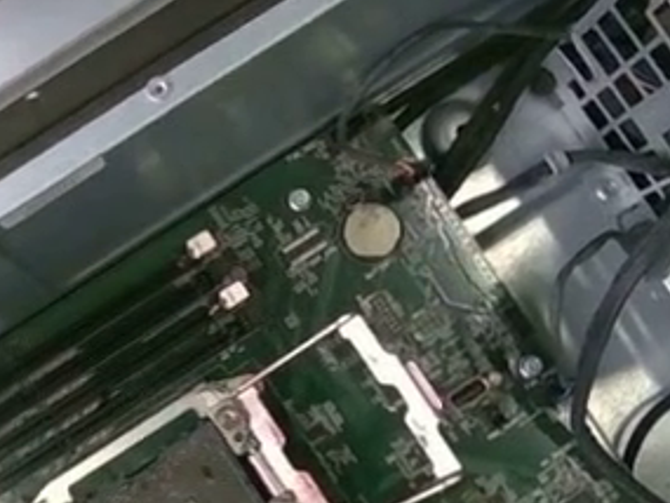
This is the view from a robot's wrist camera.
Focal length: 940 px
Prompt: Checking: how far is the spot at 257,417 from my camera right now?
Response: 315mm

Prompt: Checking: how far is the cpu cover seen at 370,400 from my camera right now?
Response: 332mm

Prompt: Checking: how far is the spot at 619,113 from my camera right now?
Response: 347mm

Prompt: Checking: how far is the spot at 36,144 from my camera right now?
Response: 184mm

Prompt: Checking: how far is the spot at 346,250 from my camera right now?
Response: 340mm

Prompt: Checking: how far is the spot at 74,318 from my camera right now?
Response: 322mm

